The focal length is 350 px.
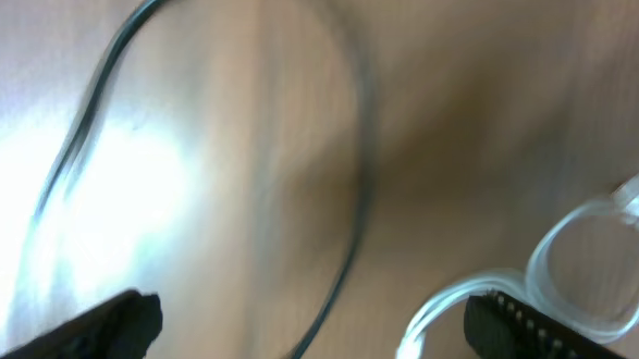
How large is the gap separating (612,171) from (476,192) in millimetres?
97

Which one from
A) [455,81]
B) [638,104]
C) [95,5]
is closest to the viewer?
[95,5]

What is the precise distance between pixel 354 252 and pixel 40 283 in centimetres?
16.7

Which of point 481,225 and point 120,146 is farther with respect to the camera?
point 481,225

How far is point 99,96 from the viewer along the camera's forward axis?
17.3 cm

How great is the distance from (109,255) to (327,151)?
0.419ft

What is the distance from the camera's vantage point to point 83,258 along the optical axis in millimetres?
180

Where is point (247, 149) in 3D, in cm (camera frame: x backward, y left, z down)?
(-18.8, 3.8, -1.6)

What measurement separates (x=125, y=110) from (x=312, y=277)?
133mm

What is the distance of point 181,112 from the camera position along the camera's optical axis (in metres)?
0.18

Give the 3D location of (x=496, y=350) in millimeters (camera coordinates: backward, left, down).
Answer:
(-89, -45, 44)

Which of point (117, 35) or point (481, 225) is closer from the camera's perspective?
point (117, 35)

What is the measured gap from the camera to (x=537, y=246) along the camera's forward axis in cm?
22.6

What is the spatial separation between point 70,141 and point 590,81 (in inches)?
11.72

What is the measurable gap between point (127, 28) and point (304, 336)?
0.19m

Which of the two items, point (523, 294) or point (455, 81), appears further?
point (523, 294)

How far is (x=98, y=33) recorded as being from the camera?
170mm

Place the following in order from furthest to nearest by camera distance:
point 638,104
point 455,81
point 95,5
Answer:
point 638,104, point 455,81, point 95,5

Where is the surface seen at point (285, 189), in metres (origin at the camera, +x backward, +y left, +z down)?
(-0.194, 0.019, 0.006)

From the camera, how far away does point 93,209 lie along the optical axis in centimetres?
17.8

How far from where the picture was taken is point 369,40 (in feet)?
0.63

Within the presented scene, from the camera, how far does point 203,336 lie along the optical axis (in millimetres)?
196

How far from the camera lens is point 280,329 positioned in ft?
0.67
